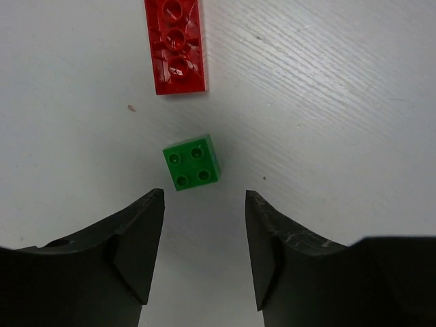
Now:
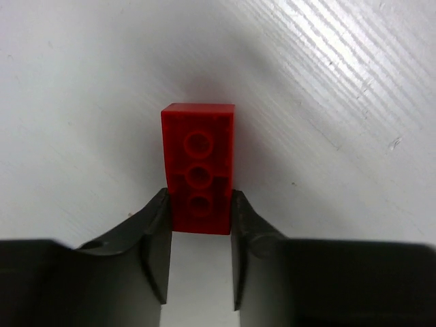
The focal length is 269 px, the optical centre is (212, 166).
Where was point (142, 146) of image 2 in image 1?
[132, 34]
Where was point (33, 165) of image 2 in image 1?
[44, 79]
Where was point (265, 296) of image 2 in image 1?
on the gripper
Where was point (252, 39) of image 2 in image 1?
out of view
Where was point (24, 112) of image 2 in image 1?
[35, 28]
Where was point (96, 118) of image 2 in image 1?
[93, 18]
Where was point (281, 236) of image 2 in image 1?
on the gripper
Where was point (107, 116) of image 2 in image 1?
[102, 15]
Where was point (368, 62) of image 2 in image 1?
out of view
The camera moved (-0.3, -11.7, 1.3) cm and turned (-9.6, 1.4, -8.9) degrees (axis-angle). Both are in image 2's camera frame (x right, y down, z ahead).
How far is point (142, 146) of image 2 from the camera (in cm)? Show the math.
Same point in image 1: (132, 34)
Lens distortion: small
With the camera's turn undone = (132, 34) rotated by (9.6, -1.4, 8.9) degrees = (143, -42)
Parallax in y = -42 − 146 = -188 px
Pixels from centre = -42 − 166 = -208 px
Depth = (focal length × move down − pixels from centre × move ahead) / parallax = (269 × (-11.7) − (-208) × 1.3) / (-188) = (-3147.3 − (-270.4)) / (-188) = -2876.9 / (-188) = 15.3 cm
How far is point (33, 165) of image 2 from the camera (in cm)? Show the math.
Same point in image 1: (44, 79)
Lens distortion: small
With the camera's turn undone = (44, 79) rotated by (9.6, -1.4, 8.9) degrees = (41, -5)
Parallax in y = -5 − 165 = -170 px
Pixels from centre = -5 − 166 = -171 px
Depth = (focal length × move down − pixels from centre × move ahead) / parallax = (269 × (-11.7) − (-171) × 1.3) / (-170) = (-3147.3 − (-222.3)) / (-170) = -2925 / (-170) = 17.2 cm
